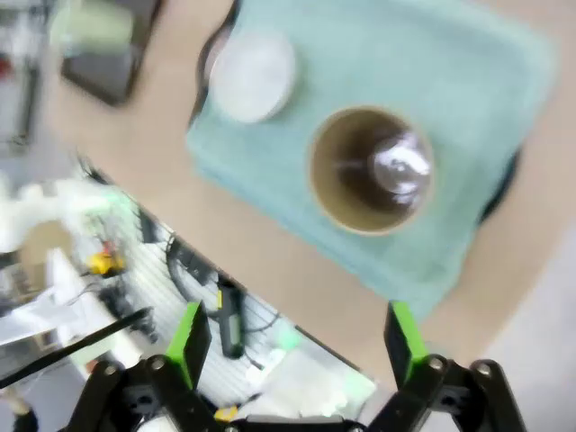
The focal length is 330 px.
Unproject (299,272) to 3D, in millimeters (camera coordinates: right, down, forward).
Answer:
(13, 63, 445)

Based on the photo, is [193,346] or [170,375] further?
[193,346]

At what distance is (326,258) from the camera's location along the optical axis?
42.3 centimetres

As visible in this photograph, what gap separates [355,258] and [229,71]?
0.289m

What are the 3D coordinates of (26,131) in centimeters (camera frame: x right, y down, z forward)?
(-325.7, -116.6, 299.5)

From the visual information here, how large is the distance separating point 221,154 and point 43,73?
12.077 ft

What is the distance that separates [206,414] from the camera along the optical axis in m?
0.077

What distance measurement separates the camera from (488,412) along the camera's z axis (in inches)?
2.77

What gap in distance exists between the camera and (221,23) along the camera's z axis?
1.421 feet

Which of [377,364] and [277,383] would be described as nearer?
[377,364]

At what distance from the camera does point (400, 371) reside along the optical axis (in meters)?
0.109

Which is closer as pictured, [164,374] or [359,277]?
[164,374]

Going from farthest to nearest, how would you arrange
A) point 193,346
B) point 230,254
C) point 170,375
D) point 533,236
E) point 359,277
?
point 230,254
point 359,277
point 533,236
point 193,346
point 170,375

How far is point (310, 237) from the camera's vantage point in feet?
1.382

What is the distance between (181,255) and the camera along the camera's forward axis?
0.741 metres

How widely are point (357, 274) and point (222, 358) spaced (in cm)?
51.5

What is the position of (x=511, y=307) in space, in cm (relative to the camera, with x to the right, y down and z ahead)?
(26.4, 9.7, 31.8)

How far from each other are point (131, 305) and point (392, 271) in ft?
2.755

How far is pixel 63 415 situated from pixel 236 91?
9.682ft

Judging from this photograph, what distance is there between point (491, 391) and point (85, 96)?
2.887 feet

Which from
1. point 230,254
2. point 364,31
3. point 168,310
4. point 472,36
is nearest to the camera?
point 472,36

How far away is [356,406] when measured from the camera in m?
0.584

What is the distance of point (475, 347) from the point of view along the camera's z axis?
345mm
